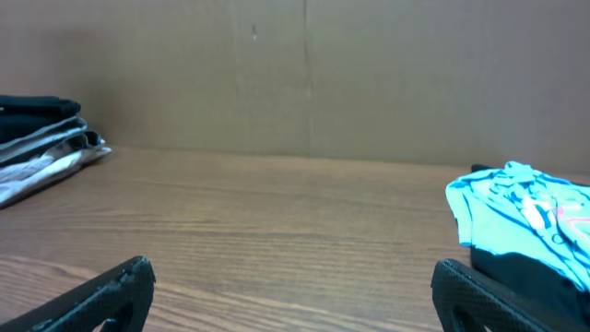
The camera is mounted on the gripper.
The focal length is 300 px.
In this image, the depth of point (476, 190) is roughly 0.48 m.
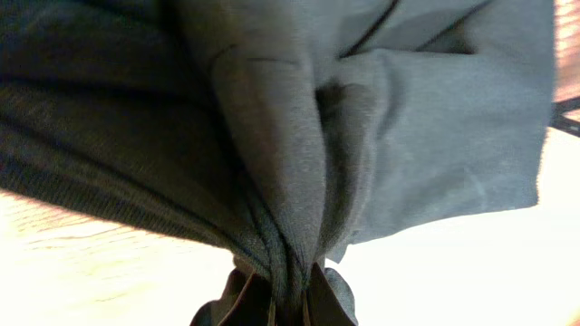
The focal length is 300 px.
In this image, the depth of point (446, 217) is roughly 0.25 m.
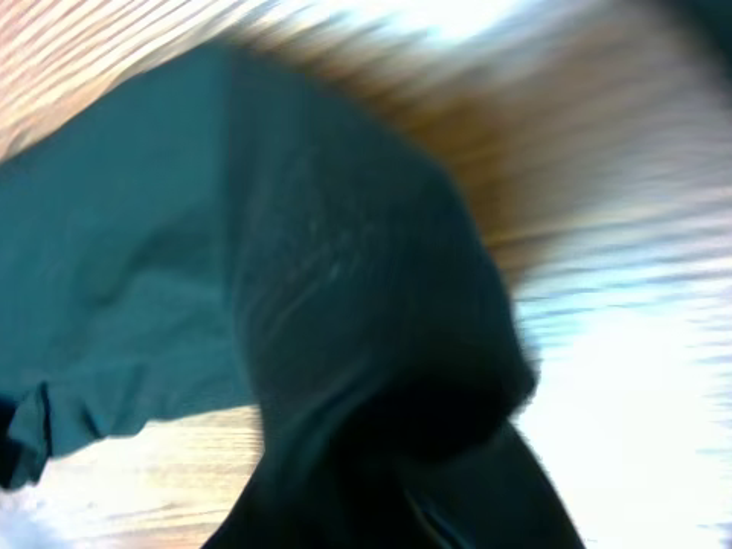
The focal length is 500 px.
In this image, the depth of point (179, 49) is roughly 0.20 m.
